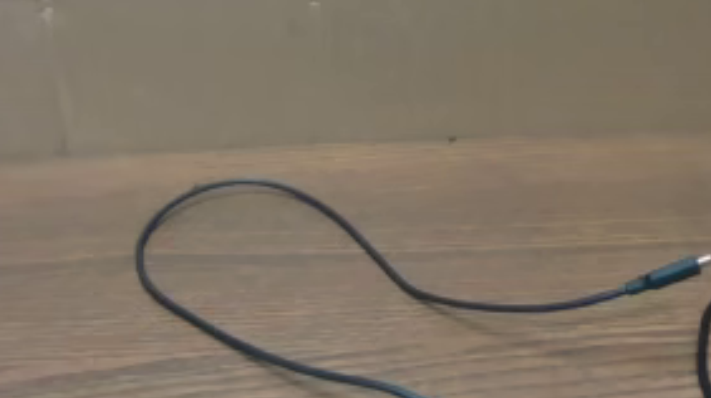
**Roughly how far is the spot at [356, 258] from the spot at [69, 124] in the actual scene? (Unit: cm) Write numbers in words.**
twenty-eight centimetres

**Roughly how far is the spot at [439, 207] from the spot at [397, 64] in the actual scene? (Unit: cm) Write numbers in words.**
thirteen centimetres

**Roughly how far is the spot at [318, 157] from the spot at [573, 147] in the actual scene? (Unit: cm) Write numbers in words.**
twenty centimetres

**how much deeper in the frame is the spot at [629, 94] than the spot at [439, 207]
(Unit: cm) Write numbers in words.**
nine centimetres

